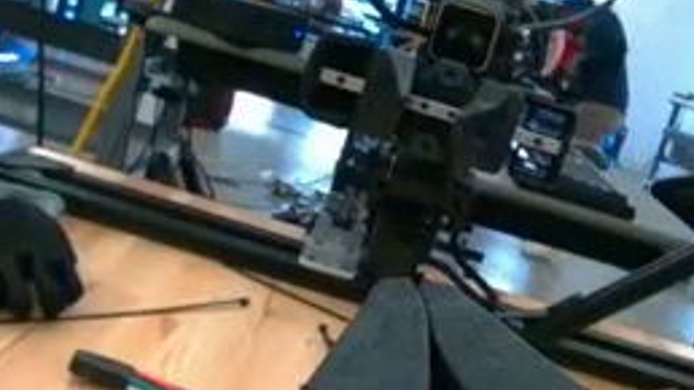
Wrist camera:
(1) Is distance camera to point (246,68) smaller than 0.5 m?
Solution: No.
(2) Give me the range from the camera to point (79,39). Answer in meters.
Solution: 3.416
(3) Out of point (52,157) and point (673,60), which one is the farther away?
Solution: point (673,60)
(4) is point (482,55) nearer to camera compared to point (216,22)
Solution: Yes.
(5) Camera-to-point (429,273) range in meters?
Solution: 0.844
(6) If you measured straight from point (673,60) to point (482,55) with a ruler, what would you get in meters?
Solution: 4.860
